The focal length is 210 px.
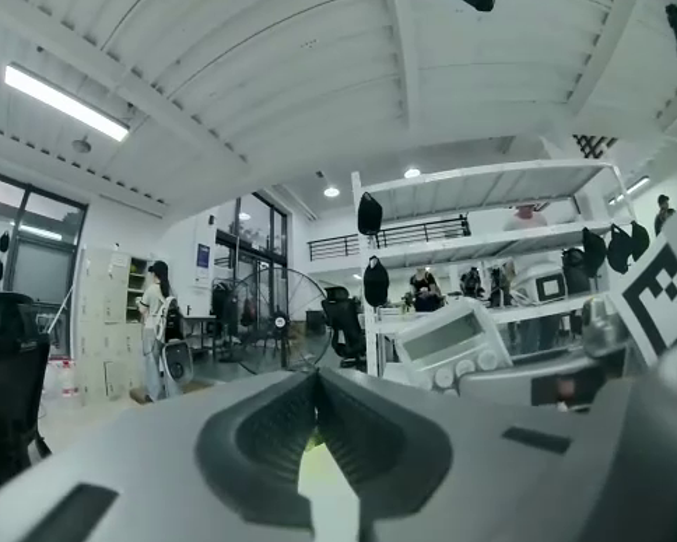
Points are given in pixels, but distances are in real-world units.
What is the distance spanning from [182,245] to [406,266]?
3.617 meters

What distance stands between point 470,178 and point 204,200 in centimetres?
303.8

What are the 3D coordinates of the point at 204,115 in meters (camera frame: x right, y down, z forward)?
(-1.201, -1.453, 1.445)

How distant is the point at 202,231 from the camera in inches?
141.34

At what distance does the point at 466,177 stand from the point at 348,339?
72.62 inches

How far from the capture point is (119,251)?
1.803 meters

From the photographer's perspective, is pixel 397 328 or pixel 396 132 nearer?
pixel 397 328

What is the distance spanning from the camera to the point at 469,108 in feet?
5.343

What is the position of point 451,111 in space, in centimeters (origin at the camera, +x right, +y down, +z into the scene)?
(115.6, -156.6, 168.9)

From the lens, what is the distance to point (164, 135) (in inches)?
58.92

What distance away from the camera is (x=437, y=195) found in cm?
139.2

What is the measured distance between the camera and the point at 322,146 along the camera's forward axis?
79.43 inches

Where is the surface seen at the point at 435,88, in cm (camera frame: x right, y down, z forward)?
(90.3, -159.5, 145.1)

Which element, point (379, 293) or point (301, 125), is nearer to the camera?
point (379, 293)

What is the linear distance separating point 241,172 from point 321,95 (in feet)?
4.316

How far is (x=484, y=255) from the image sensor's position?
4.796ft

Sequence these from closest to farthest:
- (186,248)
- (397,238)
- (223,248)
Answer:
(186,248) < (223,248) < (397,238)

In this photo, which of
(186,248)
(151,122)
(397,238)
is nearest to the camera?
(151,122)

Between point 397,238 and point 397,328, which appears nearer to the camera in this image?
point 397,328

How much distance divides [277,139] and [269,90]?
605 millimetres

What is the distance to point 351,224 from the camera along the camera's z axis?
23.862 ft

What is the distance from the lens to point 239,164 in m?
2.131

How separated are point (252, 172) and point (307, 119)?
0.921 meters
